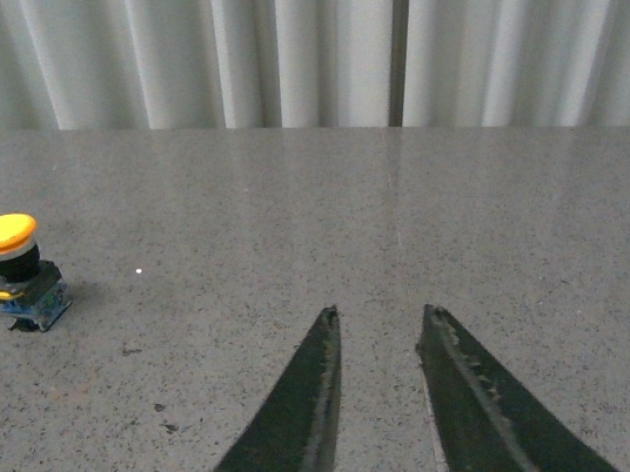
Camera distance of the yellow cap @ column 1, row 234?
(a) 114.3 cm (b) 57.2 cm (c) 28.6 cm

(c)

What's the horizontal offset of the yellow cap @ column 1, row 234 from the tool tip in this view?
(a) 21.0 cm left (b) 21.0 cm right

(a)

